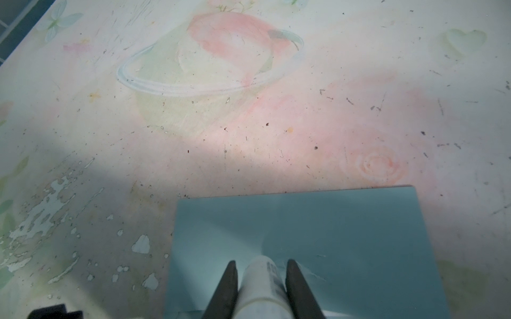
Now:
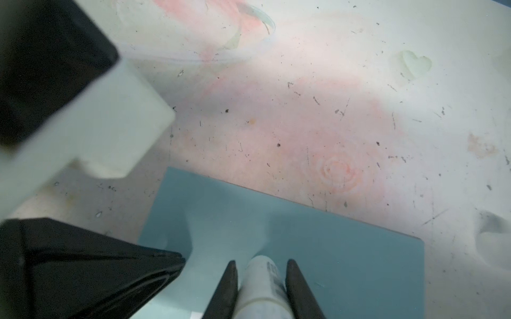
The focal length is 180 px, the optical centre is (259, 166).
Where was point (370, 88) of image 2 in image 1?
[408, 78]
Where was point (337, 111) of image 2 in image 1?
[373, 107]
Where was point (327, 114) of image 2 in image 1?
[362, 112]
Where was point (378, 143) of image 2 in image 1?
[423, 133]
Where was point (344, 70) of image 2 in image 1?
[377, 66]
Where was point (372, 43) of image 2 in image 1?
[407, 32]
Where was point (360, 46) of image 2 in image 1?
[392, 38]
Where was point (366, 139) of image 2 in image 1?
[409, 130]
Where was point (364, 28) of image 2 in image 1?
[396, 19]
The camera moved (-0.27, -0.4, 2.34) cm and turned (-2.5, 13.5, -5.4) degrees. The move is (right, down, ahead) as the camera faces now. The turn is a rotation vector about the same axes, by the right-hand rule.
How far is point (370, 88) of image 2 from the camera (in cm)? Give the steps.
Match in image 1: (408, 78)
Lens distortion: small
Without the rotation = (408, 78) rotated by (2.5, -13.5, 5.4) degrees = (356, 93)
Shift in x = 356 - 370 = -14 px
Pixels from centre = 356 - 259 = 97 px
Depth = (focal length * move right - pixels from centre * move ahead) / shift = (180 * (-0.27) - 97 * 2.34) / (-14) = (-48.6 - 226.98) / (-14) = -275.58 / (-14) = 19.7 cm
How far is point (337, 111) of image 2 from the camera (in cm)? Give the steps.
Match in image 1: (373, 107)
Lens distortion: small
Without the rotation = (373, 107) rotated by (2.5, -13.5, 5.4) degrees = (326, 113)
Shift in x = 326 - 337 = -11 px
Pixels from centre = 326 - 259 = 67 px
Depth = (focal length * move right - pixels from centre * move ahead) / shift = (180 * (-0.27) - 67 * 2.34) / (-11) = (-48.6 - 156.78) / (-11) = -205.38 / (-11) = 18.7 cm
